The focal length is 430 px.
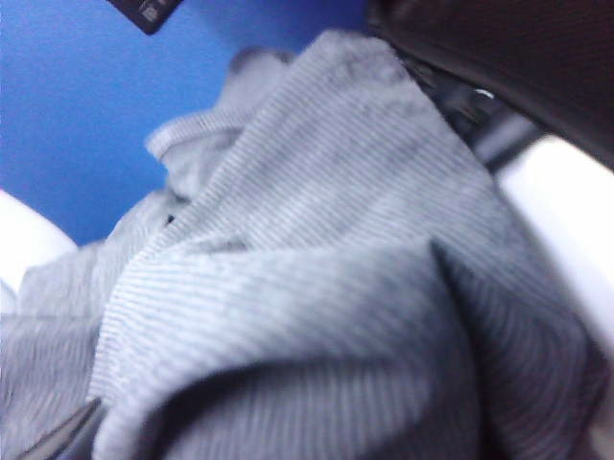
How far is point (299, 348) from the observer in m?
0.079

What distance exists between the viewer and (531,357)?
0.346ft

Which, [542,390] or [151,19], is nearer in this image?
[542,390]

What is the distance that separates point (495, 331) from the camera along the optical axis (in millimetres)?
105

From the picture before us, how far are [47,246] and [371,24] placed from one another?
246 millimetres

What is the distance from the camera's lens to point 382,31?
25.6 centimetres

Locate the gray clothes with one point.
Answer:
(317, 287)

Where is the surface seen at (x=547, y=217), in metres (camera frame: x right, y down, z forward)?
(0.077, -0.005, 0.145)

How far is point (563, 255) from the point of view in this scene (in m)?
0.133

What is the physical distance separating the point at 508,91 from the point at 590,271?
79mm

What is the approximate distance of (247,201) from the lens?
137 millimetres

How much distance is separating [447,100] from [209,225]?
0.127 metres

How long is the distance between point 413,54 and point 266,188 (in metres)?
0.135

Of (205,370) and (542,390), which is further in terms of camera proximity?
(542,390)

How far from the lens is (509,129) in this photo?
169 millimetres

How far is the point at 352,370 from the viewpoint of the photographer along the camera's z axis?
8.1 cm

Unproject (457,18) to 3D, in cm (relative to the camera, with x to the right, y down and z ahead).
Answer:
(6.9, -10.4, 21.4)

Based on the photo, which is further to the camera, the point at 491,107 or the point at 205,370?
the point at 491,107
